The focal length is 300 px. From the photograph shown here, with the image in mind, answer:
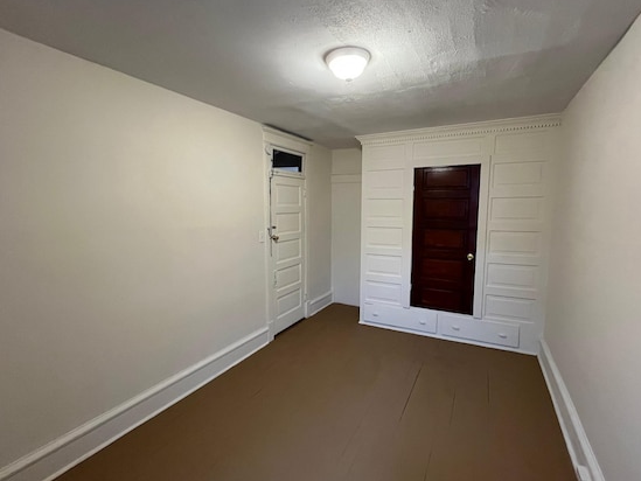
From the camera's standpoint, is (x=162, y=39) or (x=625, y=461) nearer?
(x=625, y=461)

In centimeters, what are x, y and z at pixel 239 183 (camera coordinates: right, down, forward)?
(-78, -56, 300)

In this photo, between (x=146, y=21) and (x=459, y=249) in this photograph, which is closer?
(x=146, y=21)

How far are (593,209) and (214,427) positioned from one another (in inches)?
114

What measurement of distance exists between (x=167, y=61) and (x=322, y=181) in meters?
2.73

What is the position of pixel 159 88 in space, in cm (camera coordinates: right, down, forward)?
(-117, -112, 226)

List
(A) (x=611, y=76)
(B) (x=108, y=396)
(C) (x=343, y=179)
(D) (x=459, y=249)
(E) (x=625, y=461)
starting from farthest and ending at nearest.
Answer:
(C) (x=343, y=179) → (D) (x=459, y=249) → (B) (x=108, y=396) → (A) (x=611, y=76) → (E) (x=625, y=461)

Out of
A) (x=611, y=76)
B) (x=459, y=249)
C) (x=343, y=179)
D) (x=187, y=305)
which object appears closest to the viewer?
(x=611, y=76)

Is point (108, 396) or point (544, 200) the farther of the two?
point (544, 200)

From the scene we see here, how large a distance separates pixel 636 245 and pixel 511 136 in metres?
2.10

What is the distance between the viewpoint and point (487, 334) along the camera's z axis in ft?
10.5

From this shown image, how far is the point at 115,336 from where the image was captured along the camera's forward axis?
2090 millimetres

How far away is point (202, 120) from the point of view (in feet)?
8.52

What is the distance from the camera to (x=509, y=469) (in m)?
1.70

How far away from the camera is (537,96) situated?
2260 millimetres

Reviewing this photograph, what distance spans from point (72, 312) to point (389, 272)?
300 cm

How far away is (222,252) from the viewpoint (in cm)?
287

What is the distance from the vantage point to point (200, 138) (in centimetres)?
259

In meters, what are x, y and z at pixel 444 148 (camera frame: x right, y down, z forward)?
(1.39, -1.03, 3.26)

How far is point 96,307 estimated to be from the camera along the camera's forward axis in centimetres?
198

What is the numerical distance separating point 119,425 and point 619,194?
3.28 m

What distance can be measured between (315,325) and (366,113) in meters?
2.64

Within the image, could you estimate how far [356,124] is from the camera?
3.15 meters
